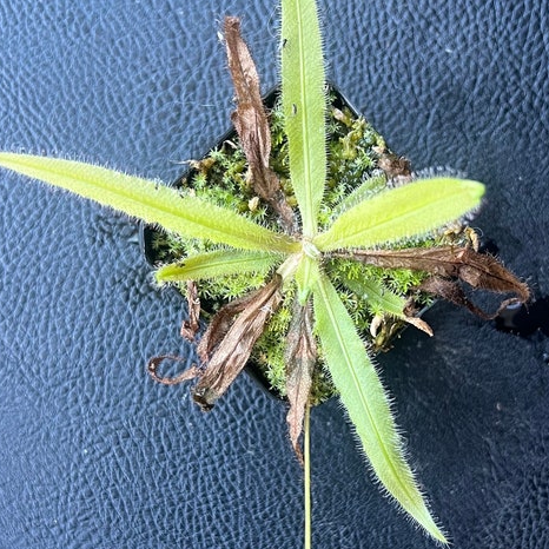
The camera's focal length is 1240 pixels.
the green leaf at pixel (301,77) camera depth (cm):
25.9
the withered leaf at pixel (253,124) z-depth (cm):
27.4
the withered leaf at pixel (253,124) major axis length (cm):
5.0
